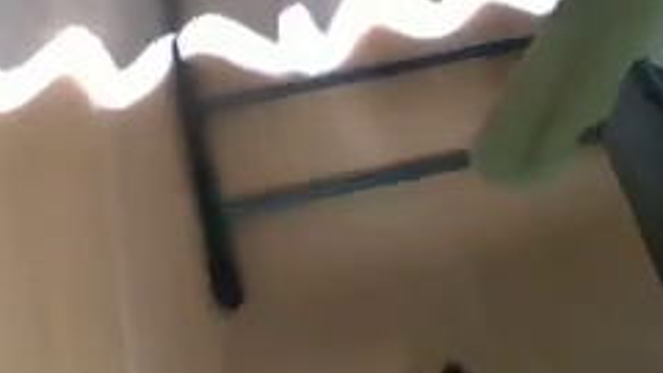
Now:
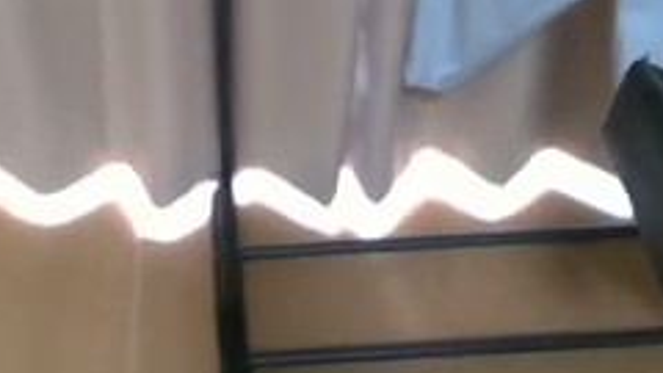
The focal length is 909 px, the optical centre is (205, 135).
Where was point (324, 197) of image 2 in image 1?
[273, 35]
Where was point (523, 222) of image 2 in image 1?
[466, 37]
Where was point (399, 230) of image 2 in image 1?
[348, 60]
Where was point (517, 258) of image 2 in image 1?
[462, 75]
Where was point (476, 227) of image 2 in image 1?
[421, 49]
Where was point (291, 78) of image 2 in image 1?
out of view
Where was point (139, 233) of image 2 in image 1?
[98, 102]
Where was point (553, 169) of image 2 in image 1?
out of view
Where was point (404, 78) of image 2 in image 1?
out of view
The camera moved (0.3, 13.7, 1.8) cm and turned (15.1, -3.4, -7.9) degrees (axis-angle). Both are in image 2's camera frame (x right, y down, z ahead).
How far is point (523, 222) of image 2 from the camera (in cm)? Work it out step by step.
Match in image 1: (466, 37)
Lens distortion: small
Corrected for the turn = (466, 37) rotated by (-15.1, 3.4, 7.9) degrees = (524, 320)
Shift in y = 320 - 222 = 98 px
Pixels from centre = 320 - 135 = 185 px
Depth = (focal length * move down - pixels from centre * move ahead) / shift = (909 * 13.7 - 185 * 1.8) / 98 = (12453.3 - 333) / 98 = 12120.3 / 98 = 123.7 cm
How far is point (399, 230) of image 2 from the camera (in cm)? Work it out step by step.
Match in image 1: (348, 60)
Lens distortion: small
Corrected for the turn = (348, 60) rotated by (-15.1, 3.4, 7.9) degrees = (399, 326)
Shift in y = 326 - 230 = 96 px
Pixels from centre = 326 - 135 = 191 px
Depth = (focal length * move down - pixels from centre * move ahead) / shift = (909 * 13.7 - 191 * 1.8) / 96 = (12453.3 - 343.8) / 96 = 12109.5 / 96 = 126.1 cm
